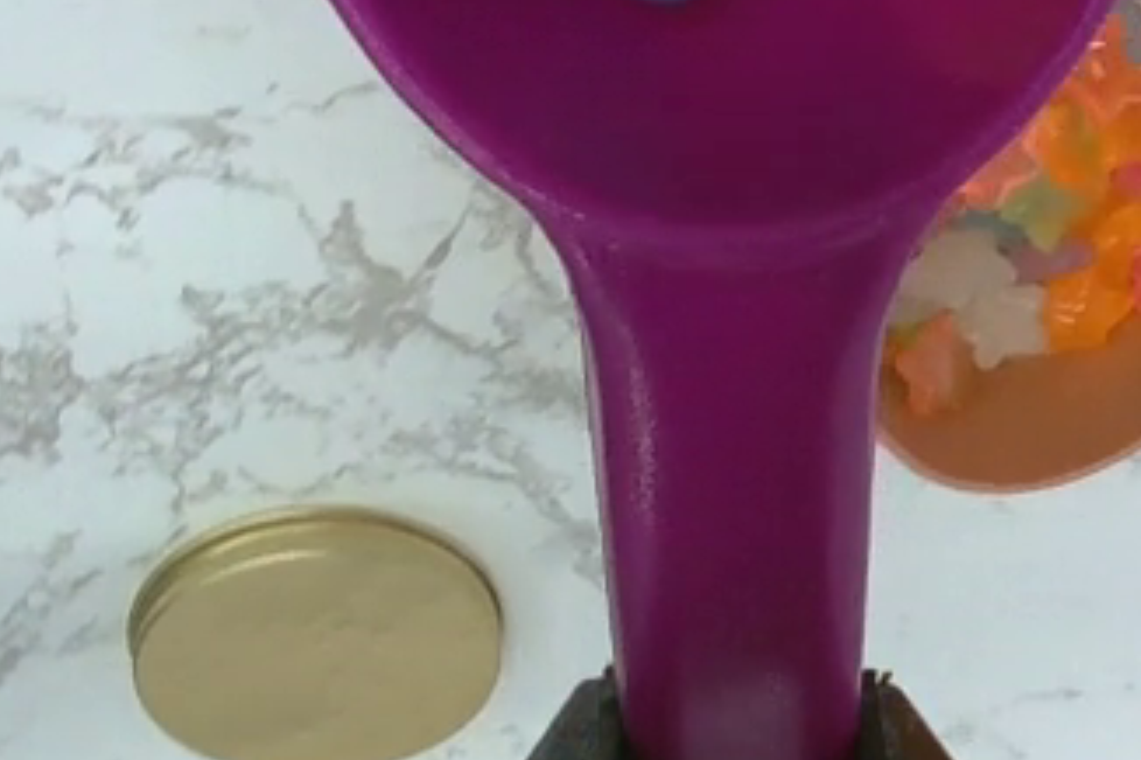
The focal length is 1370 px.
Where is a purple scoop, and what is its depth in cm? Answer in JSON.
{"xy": [736, 159], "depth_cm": 8.7}
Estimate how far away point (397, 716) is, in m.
0.339
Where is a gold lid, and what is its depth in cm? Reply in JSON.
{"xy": [316, 639], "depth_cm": 31.4}
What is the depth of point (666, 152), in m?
0.086
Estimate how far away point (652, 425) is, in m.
0.097
